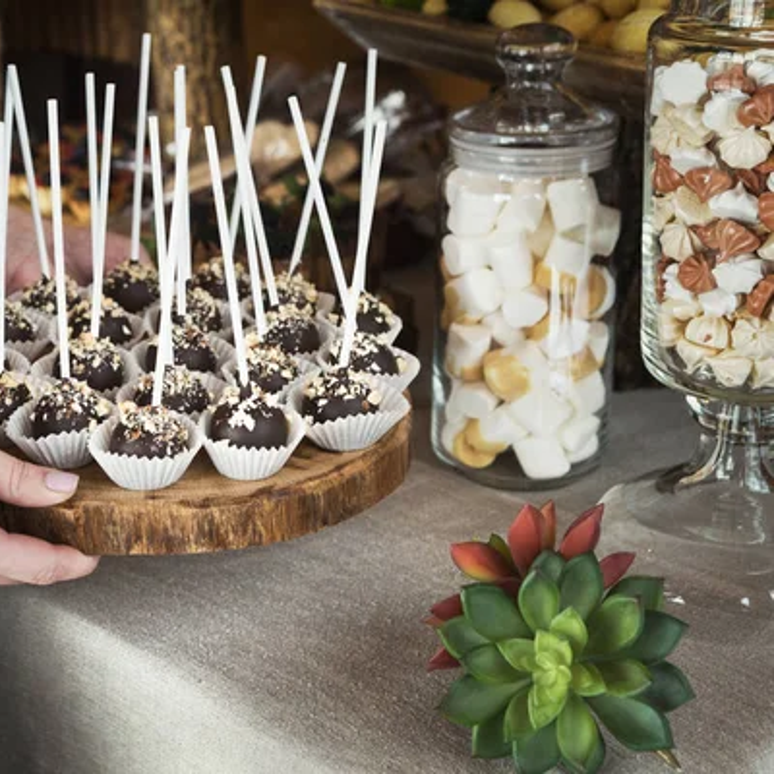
Roughly how long would you say the white lollipop stick at (59, 238) is in m? Digits only.
0.15
Roughly how long would you say the white paper cupcake liner at (355, 424) is in m? Digits only.
0.06
Roughly how long would you say the glass jar of marshmallow at (525, 275) is in m? Digits only.
0.26
To grasp the glass jar of marshmallow at (525, 275), what opening width is needed in m? Digits only.
0.10
Along the viewing direction, how far away is the glass jar of marshmallow at (525, 275) in m? Digits only.
1.27
